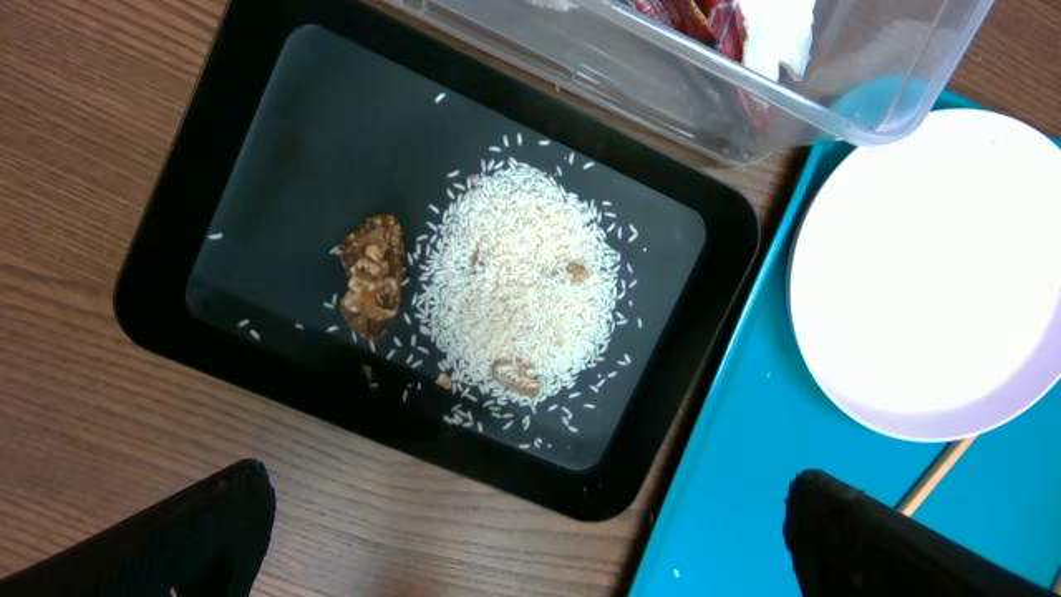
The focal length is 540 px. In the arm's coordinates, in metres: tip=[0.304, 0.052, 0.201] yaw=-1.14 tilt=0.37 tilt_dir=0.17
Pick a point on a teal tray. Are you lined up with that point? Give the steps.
Teal tray: pixel (771, 431)
Going straight down, the gripper lands at: (493, 324)
Gap right in the image ≈ 0.168 m
Gap up in the image ≈ -0.066 m
Image right, in the arm's axes = (cos(yaw), sin(yaw)) = (cos(-1.14), sin(-1.14)) = (0.418, -0.909)
Image up, in the arm's axes = (-sin(yaw), cos(yaw)) = (0.909, 0.418)
Move = gap right × image right + gap up × image up = 0.168 × (0.418, -0.909) + (-0.066) × (0.909, 0.418) = (0.010, -0.180) m
New position = tip + move = (0.304, 0.052) + (0.010, -0.180) = (0.314, -0.128) m
Distance to move = √(0.010² + (-0.180)²) = 0.180 m
Lined up (within 0.02 m)? 0.180 ≥ 0.02, so no
